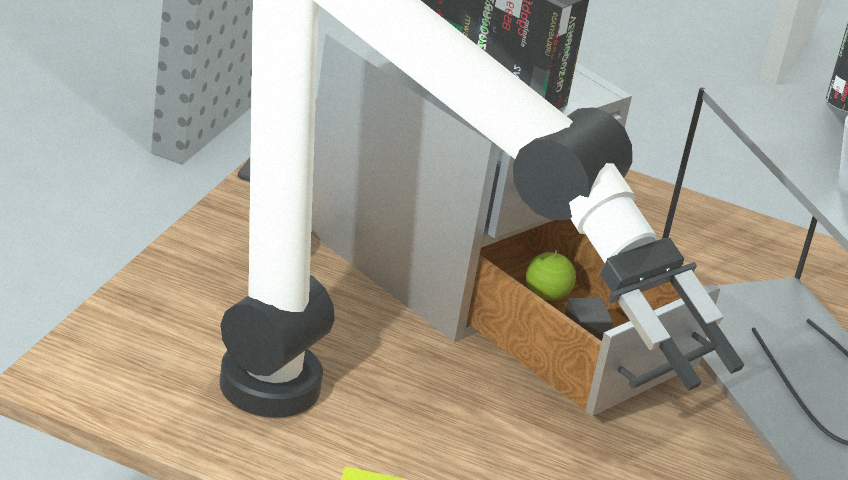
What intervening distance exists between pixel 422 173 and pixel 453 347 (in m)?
0.226

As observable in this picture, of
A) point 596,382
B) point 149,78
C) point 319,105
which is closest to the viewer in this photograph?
point 596,382

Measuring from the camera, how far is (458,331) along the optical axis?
7.974 ft

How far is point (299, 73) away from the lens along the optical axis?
206.0cm

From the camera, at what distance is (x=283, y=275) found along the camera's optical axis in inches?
85.79

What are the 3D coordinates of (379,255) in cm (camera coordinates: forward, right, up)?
(250.3, -5.8, -2.0)

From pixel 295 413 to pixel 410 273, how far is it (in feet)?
0.963

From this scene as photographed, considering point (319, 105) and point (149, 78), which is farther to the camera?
point (149, 78)

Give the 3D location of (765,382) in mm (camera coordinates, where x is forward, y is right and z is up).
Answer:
(2440, 435, -182)

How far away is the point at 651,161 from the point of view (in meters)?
4.542

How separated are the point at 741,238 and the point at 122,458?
1017 millimetres

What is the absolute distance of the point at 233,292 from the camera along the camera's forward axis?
2.460 metres

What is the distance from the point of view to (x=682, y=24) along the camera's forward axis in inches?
205.33

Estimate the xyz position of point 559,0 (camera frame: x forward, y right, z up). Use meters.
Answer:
(2.287, 0.162, 0.286)

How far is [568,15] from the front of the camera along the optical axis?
2.288 metres

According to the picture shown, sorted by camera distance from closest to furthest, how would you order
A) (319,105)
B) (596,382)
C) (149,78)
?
(596,382) → (319,105) → (149,78)

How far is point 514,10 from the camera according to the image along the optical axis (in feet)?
7.609

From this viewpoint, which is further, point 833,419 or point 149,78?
point 149,78

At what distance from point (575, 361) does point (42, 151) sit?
7.074 ft

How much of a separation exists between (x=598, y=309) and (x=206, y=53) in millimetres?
1901

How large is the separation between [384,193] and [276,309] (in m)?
0.319

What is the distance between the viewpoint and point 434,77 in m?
2.013
